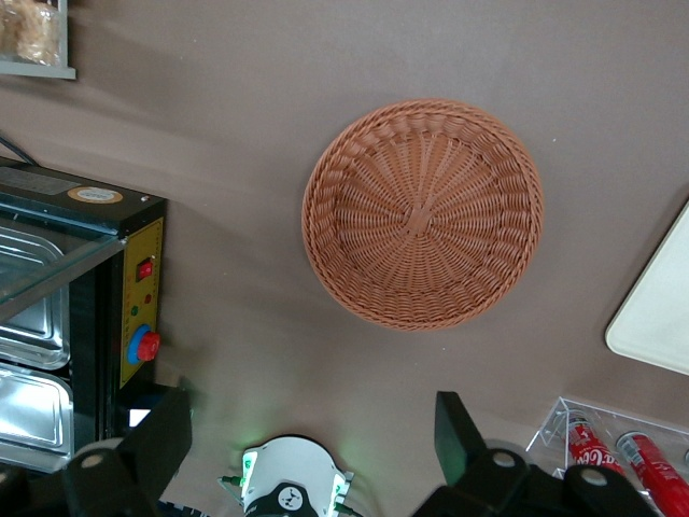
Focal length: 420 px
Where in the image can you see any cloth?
The camera can't see the cloth from here.

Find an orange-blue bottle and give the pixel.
I don't see an orange-blue bottle.

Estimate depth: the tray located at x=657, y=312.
58.8 centimetres.

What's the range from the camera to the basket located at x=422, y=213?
55.1 centimetres.

